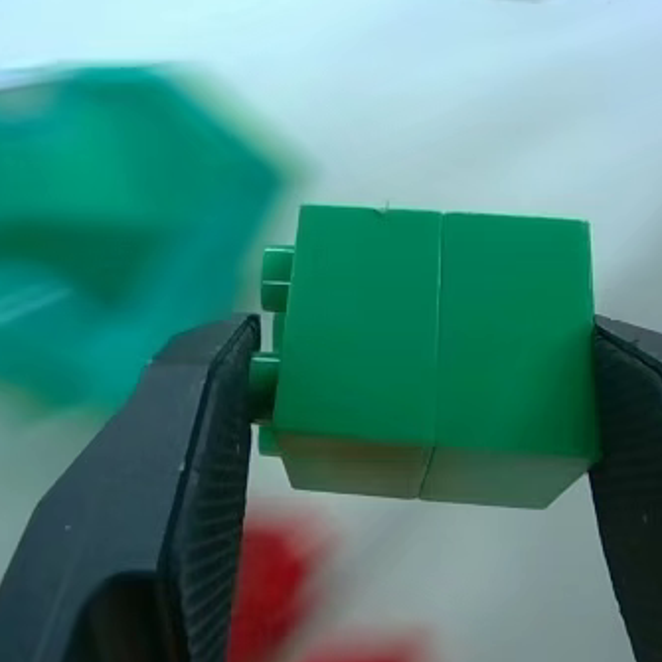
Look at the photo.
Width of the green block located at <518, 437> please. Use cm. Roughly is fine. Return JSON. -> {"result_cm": 2}
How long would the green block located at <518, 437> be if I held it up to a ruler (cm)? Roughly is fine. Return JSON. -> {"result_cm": 4}
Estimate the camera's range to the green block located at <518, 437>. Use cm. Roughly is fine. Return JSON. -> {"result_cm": 9}
